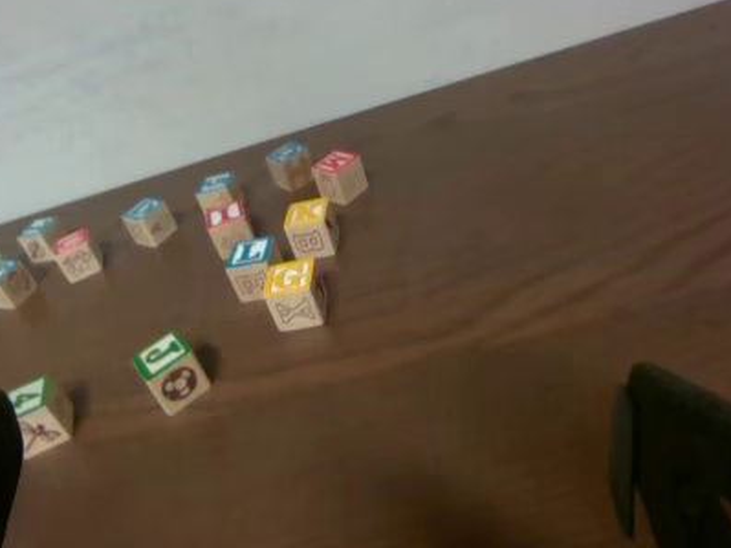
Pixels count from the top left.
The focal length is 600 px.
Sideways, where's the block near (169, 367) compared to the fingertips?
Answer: 0.076 m left
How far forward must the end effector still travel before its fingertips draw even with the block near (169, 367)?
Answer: approx. 0.191 m
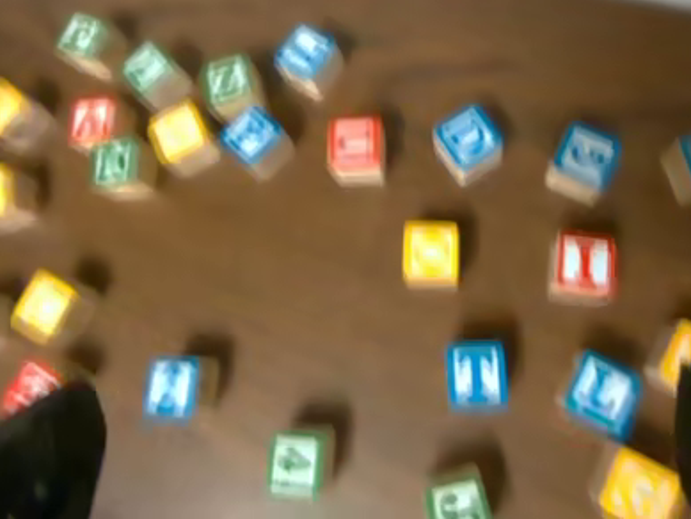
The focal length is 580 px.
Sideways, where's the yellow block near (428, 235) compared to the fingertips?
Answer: 0.029 m right
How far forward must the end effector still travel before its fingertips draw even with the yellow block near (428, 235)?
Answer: approx. 0.212 m
